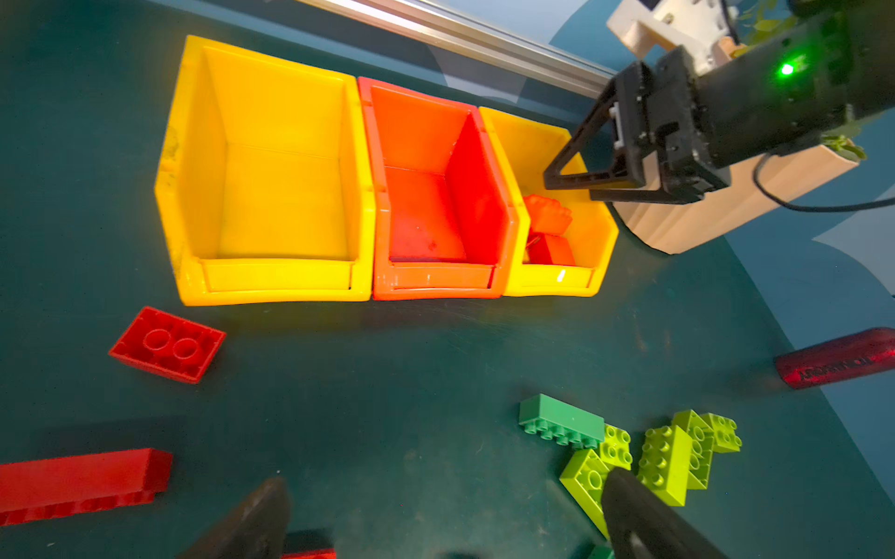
Question: If the gripper moved sideways into the red lego at (100, 478), which side of the gripper, right or left, would trail behind the contact, as the camera sees it?
Answer: right

Question: Would telling the robot to swing its gripper rightward in the camera frame send it away from it or toward it, with respect to the small red plastic brick at (169, 346)?
Answer: away from it

Question: If this photo were flipped upside down, would the red lego at (100, 478) appear above the small red plastic brick at (169, 346)?
Answer: yes

